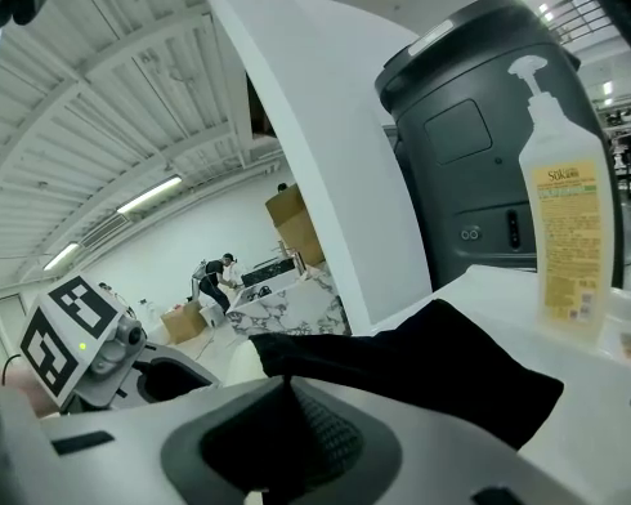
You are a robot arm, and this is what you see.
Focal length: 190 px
1. Next, the distance between the spot at (456, 219) and the spot at (238, 135). Report lengths in meters. Round it.
That's roughly 3.1 metres.
2. How far is the spot at (238, 135) from me, looking through this camera, in meters? Round it.
That's 2.6 metres.
3. Let me know whether the spot at (456, 219) is farther from the camera than 0.2 metres. True or false?
true
